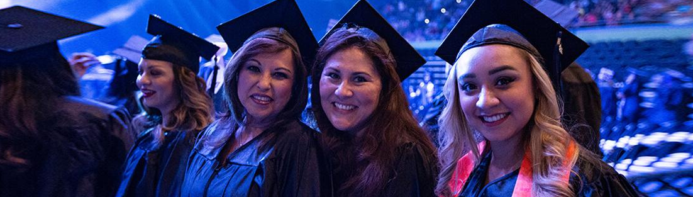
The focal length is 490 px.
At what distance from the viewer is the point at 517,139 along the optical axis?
1565mm

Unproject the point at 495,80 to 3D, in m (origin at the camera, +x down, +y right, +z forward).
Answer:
(-0.06, 0.45, 1.47)

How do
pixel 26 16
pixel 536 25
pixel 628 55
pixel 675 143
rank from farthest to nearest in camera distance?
1. pixel 628 55
2. pixel 675 143
3. pixel 26 16
4. pixel 536 25

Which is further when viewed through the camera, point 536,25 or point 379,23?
point 379,23

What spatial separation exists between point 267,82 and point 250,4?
749cm

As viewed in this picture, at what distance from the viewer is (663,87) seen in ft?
12.1

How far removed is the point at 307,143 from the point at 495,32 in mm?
861

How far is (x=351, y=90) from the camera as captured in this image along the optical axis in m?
1.95

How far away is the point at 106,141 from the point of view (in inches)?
96.7

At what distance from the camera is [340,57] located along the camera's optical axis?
2.00 metres

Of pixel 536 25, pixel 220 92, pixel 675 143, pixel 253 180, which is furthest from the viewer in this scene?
pixel 220 92

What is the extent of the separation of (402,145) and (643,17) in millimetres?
5896

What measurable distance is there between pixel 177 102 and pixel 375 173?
5.02ft

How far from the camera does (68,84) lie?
236cm

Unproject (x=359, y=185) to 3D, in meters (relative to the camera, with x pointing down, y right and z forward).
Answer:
(0.34, 0.05, 1.90)

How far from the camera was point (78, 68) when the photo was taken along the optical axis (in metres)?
3.89

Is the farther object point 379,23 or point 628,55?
point 628,55

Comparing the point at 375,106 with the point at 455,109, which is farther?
the point at 375,106

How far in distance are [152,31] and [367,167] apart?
5.78 feet

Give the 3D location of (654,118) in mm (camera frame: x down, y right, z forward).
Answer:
(141, 2229, 3516)

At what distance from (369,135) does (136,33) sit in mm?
6221

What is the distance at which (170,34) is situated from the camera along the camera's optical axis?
2918 millimetres

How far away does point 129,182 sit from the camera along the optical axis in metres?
2.49
